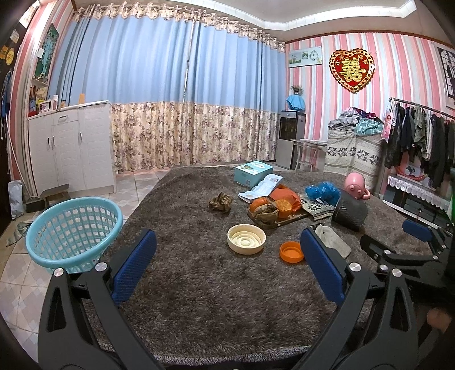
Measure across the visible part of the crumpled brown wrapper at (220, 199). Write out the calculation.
Real span: about 3.9 cm
Edges: (218, 210), (223, 192)
Span in pixels = sqrt((223 - 218)^2 + (210 - 192)^2) = 19 px
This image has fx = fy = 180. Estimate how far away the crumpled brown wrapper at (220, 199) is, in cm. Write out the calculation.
Depth = focal length * real span / span in pixels = 180 * 3.9 / 19 = 36.9 cm
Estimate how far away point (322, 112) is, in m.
2.529
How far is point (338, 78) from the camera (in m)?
2.083
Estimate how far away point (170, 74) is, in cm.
198.7
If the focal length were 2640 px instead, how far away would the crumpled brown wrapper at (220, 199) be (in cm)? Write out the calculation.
Depth = focal length * real span / span in pixels = 2640 * 3.9 / 19 = 541.9 cm
